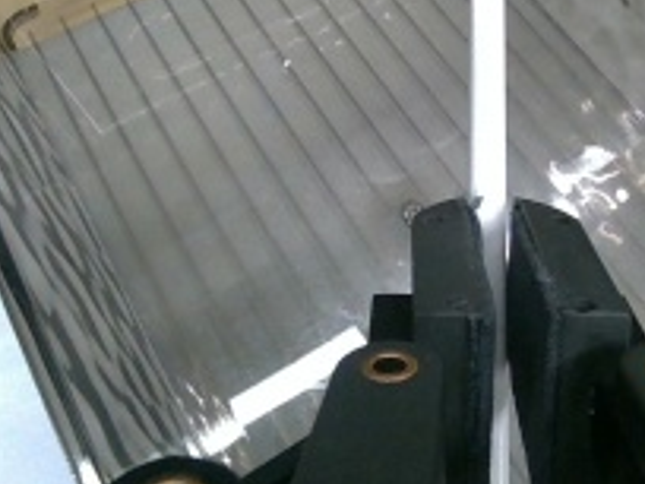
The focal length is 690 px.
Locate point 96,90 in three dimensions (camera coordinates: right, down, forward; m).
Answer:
(-0.066, -0.046, 0.216)

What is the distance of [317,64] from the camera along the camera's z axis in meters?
0.21

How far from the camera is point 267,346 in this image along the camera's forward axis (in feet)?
0.59

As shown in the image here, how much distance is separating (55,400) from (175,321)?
0.08 m

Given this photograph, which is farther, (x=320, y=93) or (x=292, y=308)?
(x=320, y=93)

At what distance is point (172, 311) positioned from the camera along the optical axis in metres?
0.19

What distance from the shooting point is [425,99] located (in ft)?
0.66

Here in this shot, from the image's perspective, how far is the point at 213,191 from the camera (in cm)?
19.8

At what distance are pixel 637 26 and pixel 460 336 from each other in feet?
0.45

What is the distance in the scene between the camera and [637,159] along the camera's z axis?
184 millimetres

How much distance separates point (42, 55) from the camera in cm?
22.4

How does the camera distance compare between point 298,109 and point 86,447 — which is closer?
point 86,447

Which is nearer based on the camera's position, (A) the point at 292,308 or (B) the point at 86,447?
(B) the point at 86,447

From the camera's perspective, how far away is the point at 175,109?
0.21 m

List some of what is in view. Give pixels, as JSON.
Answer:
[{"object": "chopstick", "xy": [488, 26]}]

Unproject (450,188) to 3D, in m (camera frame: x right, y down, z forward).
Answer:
(0.036, -0.015, 0.188)

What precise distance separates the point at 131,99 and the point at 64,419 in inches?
5.28

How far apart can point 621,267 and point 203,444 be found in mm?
114
